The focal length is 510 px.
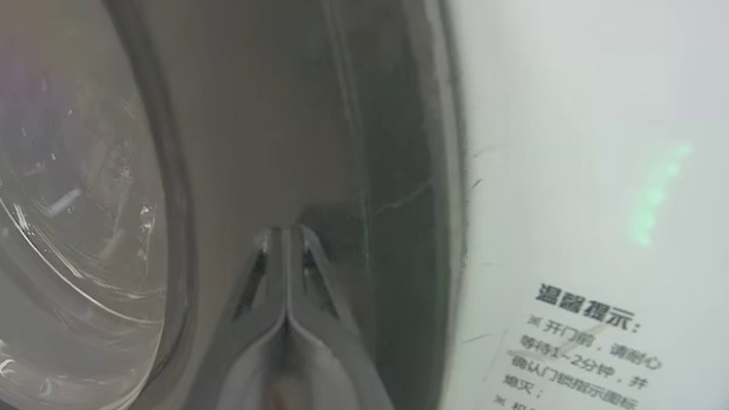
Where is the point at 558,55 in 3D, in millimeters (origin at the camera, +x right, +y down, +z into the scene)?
(37, -29, 104)

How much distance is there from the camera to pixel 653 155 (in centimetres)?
10.7

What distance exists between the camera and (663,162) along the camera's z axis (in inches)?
4.23

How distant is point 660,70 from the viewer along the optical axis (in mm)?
101

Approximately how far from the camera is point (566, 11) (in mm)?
101

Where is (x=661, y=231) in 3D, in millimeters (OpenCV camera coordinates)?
(58, 5, 113)

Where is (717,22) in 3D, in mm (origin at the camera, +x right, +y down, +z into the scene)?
(60, -32, 96)

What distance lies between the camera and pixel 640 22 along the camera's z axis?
0.324 ft

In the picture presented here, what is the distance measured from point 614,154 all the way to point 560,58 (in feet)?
0.072

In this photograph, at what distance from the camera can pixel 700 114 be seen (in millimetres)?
102

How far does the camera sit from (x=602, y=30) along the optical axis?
10.1cm

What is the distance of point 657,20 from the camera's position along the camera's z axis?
0.321 ft

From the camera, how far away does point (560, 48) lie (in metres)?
0.104
